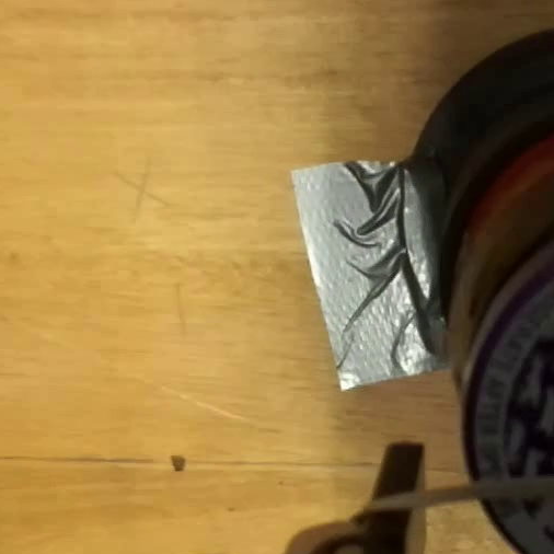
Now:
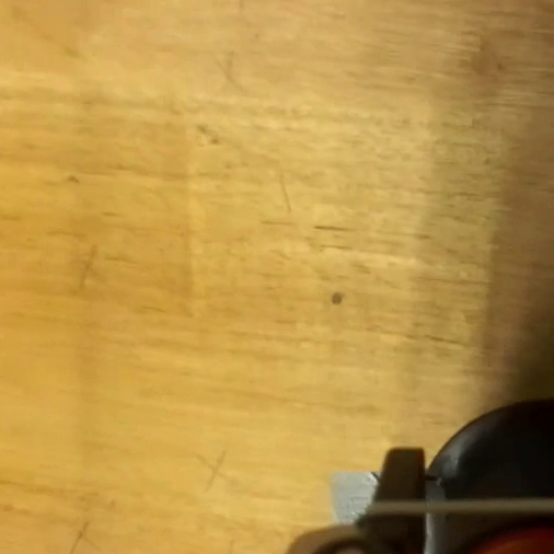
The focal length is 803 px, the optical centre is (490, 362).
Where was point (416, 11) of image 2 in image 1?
out of view
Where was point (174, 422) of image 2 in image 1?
[76, 129]
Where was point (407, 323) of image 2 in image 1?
out of view
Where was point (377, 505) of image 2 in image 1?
on the gripper
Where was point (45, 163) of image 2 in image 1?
out of view
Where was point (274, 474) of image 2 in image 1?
[218, 185]
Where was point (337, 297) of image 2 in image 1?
out of view
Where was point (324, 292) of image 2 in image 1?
out of view
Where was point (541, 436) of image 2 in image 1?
out of view
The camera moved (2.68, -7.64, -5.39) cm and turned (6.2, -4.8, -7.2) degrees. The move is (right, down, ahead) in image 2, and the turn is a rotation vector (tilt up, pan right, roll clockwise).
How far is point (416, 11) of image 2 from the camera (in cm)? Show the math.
Same point in image 1: out of view, so can't triangulate
Depth ≈ 25.0 cm
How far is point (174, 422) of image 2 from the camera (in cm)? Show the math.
Same point in image 1: (76, 129)
Lens distortion: small
Without the rotation = (76, 129) rotated by (-6.2, 4.8, 7.2) degrees = (192, 185)
Disparity in y = 185 − 422 = -237 px
Pixels from centre = 185 − 362 = -177 px
Depth = (focal length × move down − pixels from centre × move ahead) ÷ disparity = (803 × (-7.64) − (-177) × (-5.39)) ÷ (-237) = (-6134.92 − 954.03) ÷ (-237) = -7088.95 ÷ (-237) = 29.9 cm
